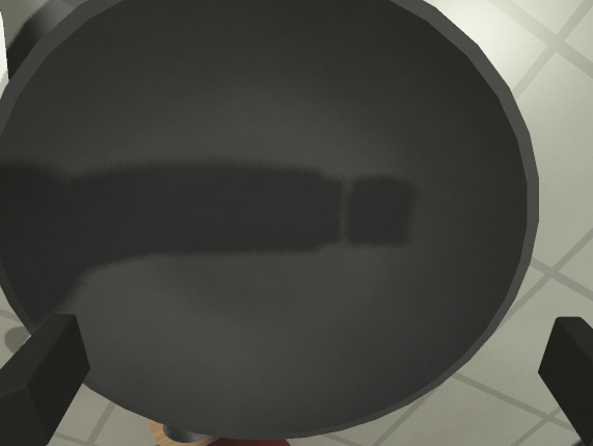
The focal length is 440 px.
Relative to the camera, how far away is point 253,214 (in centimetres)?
13.9

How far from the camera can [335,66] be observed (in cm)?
11.2

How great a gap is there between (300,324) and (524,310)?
85 millimetres

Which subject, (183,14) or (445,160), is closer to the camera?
(183,14)

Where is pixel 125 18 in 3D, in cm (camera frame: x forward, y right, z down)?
(9.2, -3.7, -4.4)

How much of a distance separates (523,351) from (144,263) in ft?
0.490

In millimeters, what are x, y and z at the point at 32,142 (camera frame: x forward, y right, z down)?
(107, -66, -20)

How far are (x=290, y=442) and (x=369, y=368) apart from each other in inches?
2.80

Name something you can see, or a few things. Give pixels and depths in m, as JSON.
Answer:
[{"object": "bowl", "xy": [261, 195], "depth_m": 0.136}]

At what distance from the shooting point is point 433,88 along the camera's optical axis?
0.109 metres

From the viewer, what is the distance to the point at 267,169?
0.432ft

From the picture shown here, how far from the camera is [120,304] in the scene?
144 mm

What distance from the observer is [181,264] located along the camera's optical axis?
0.147 meters

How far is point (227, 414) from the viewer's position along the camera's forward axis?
154 mm

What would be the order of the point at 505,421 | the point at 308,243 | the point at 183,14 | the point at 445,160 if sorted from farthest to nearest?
the point at 505,421, the point at 308,243, the point at 445,160, the point at 183,14

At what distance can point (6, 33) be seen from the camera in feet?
0.375

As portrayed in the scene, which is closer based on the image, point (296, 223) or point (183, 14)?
point (183, 14)

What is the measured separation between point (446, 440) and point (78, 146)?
19.3cm
